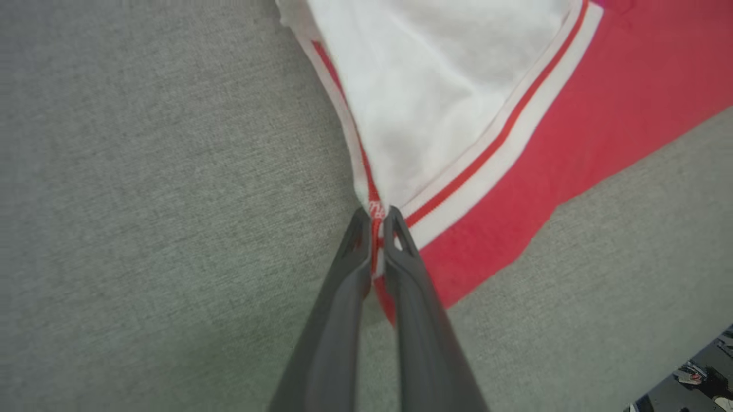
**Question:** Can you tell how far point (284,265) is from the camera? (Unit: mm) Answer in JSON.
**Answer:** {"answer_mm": 111}

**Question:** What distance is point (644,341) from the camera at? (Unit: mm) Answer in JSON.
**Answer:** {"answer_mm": 140}

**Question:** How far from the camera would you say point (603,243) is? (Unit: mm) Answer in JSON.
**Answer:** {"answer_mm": 133}

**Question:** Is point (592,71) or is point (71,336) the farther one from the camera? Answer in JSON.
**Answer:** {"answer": "point (592,71)"}

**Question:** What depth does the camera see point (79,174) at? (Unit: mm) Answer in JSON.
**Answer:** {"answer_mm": 104}

